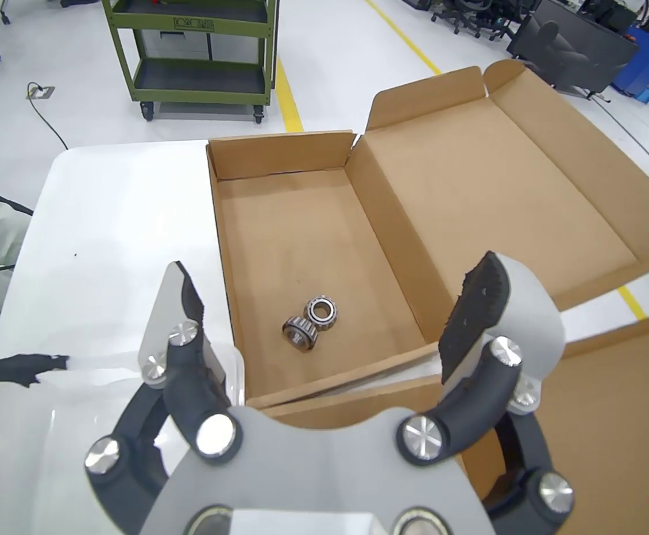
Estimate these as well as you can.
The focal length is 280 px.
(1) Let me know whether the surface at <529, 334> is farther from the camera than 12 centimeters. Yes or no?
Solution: no
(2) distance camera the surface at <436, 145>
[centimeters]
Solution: about 35.6 centimeters
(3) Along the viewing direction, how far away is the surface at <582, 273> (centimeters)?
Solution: about 26.1 centimeters
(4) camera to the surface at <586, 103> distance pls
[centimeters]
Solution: about 242.2 centimeters
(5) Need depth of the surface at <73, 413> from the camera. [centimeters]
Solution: about 24.7 centimeters
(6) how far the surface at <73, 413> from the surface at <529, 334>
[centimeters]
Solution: about 35.2 centimeters
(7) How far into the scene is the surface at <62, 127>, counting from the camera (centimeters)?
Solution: about 116.6 centimeters
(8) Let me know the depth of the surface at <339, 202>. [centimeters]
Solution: about 39.9 centimeters
